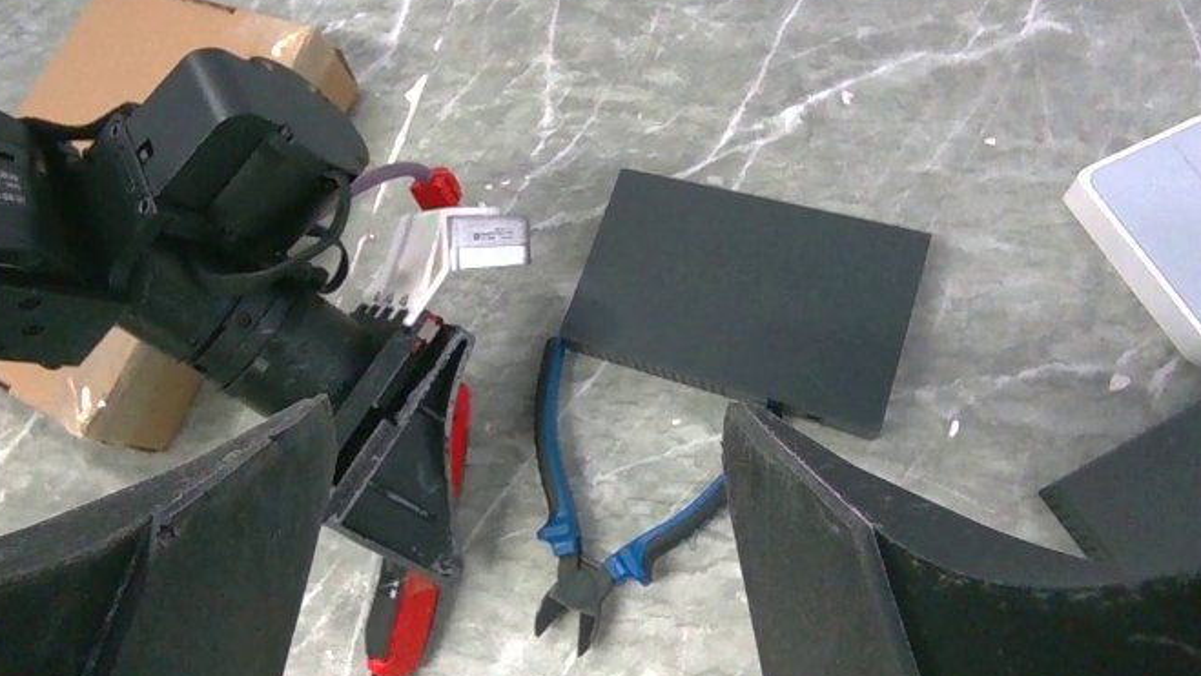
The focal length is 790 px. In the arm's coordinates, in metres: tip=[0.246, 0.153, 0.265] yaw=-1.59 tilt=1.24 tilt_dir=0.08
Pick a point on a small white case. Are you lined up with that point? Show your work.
Small white case: pixel (1196, 221)
Where the gripper would land if it went straight down: (686, 536)
Offset right in the image ~ 0.237 m
Offset up in the image ~ 0.131 m
Image right, in the arm's axes = (cos(yaw), sin(yaw)) = (cos(-1.59), sin(-1.59)) = (-0.019, -1.000)
Image up, in the arm's axes = (-sin(yaw), cos(yaw)) = (1.000, -0.019)
Move = offset right * image right + offset up * image up = 0.237 * (-0.019, -1.000) + 0.131 * (1.000, -0.019) = (0.126, -0.239) m
Goal = tip + move = (0.246, 0.153) + (0.126, -0.239) = (0.372, -0.086) m
Length of the move = sqrt(0.126**2 + (-0.239)**2) = 0.270 m
Lined up (within 0.02 m)? 0.270 >= 0.02, so no
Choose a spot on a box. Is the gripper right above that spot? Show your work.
Box: pixel (117, 399)
Where the gripper would land if it went straight down: (686, 536)
Offset right in the image ~ -0.293 m
Offset up in the image ~ 0.071 m
Image right, in the arm's axes = (cos(yaw), sin(yaw)) = (cos(-1.59), sin(-1.59)) = (-0.019, -1.000)
Image up, in the arm's axes = (-sin(yaw), cos(yaw)) = (1.000, -0.019)
Move = offset right * image right + offset up * image up = -0.293 * (-0.019, -1.000) + 0.071 * (1.000, -0.019) = (0.077, 0.292) m
Goal = tip + move = (0.246, 0.153) + (0.077, 0.292) = (0.323, 0.445) m
Length of the move = sqrt(0.077**2 + 0.292**2) = 0.302 m
Lined up (within 0.02 m)? 0.302 >= 0.02, so no
